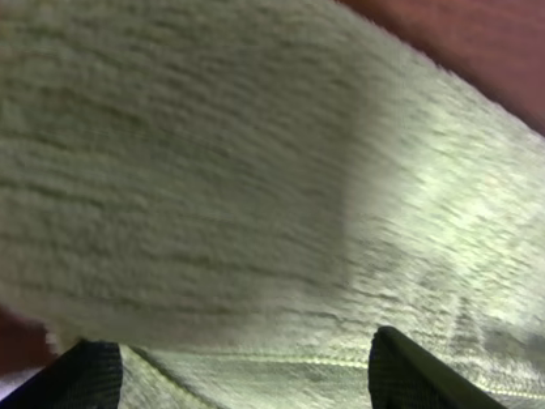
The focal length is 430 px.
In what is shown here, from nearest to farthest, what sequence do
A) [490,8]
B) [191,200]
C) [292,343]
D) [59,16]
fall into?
[59,16] < [191,200] < [292,343] < [490,8]

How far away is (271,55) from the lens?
0.326 feet

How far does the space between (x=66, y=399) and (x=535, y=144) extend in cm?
18.6

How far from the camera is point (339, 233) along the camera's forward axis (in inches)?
4.92

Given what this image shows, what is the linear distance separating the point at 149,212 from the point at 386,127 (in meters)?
0.072

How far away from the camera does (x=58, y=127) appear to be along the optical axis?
7.9 cm

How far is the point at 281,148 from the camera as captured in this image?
0.351 ft

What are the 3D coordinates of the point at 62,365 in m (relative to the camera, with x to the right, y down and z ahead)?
(-0.038, 0.029, 0.074)

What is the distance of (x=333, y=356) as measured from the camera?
134mm

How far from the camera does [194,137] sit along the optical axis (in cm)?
9.4

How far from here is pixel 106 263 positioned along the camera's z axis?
89 millimetres

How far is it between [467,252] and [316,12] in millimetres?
107

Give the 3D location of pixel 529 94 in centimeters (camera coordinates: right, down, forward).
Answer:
(9.9, -4.2, 17.0)

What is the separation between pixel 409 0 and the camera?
0.404 ft

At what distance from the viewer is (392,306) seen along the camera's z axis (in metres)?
0.146

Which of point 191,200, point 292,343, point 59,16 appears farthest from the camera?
point 292,343

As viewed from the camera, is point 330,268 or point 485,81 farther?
point 485,81

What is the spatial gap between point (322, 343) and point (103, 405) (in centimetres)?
6.6

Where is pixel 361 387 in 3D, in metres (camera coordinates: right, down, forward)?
(0.029, 0.061, 0.145)

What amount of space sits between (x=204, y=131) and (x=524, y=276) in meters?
0.165

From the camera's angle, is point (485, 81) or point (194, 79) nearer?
point (194, 79)

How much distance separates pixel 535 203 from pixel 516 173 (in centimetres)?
2.2

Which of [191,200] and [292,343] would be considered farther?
[292,343]
